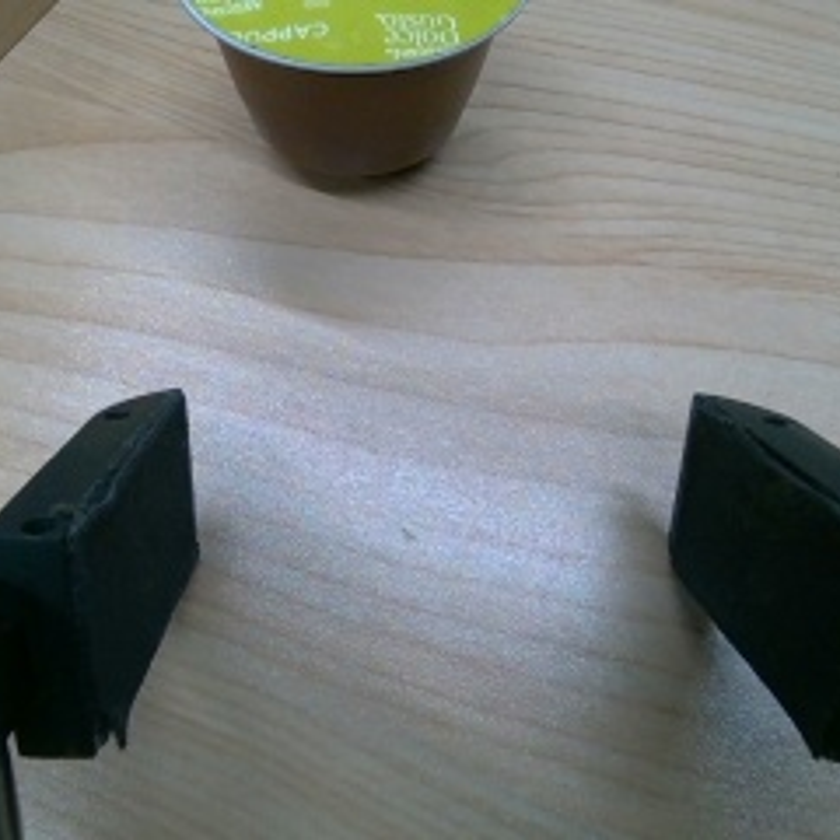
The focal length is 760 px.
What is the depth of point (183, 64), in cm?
15.3
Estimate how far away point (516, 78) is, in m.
0.151
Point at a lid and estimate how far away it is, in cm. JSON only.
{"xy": [355, 36], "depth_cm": 10.2}
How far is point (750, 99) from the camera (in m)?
0.149
